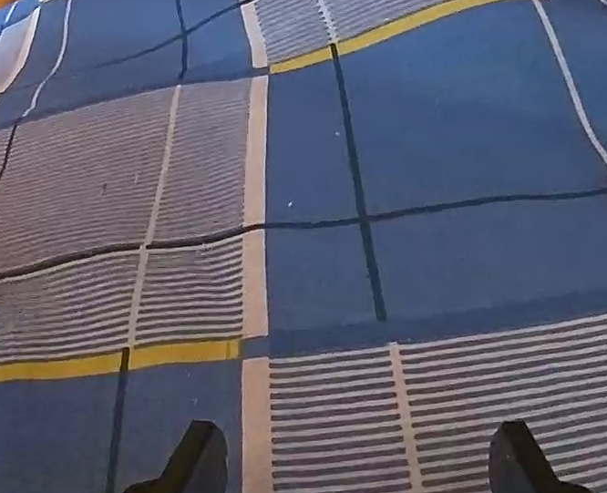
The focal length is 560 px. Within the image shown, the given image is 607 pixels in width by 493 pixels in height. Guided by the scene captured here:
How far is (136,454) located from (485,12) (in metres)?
0.216

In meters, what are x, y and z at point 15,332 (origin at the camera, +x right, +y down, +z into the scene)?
(-0.103, 0.029, 0.179)

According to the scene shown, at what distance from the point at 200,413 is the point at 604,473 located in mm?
106

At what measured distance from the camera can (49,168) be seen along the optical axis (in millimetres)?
243

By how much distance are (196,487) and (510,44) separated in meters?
0.206

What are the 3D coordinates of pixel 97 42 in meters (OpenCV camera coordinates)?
(-0.130, -0.127, 0.318)

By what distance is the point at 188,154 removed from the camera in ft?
0.752

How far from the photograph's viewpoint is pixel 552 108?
207 mm

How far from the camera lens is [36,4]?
37.6 centimetres

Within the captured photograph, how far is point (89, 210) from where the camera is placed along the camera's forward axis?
21.6cm

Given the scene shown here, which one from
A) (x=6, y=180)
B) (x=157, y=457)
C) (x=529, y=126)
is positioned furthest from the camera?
(x=6, y=180)

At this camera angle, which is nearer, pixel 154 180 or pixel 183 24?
pixel 154 180

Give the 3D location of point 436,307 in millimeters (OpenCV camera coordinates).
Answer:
(38, 18, 158)

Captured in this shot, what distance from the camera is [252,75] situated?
26.3 cm

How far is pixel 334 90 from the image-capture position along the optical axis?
0.241 m

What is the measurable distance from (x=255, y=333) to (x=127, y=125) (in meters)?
0.141

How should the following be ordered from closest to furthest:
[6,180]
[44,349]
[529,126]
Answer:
[44,349], [529,126], [6,180]

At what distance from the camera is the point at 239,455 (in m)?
0.136

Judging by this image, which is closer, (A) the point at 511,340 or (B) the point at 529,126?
(A) the point at 511,340

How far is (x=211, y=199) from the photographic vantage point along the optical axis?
0.207 m

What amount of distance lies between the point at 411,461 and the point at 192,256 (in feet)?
0.330

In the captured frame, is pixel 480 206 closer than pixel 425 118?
Yes

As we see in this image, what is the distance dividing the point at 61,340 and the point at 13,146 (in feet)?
0.467
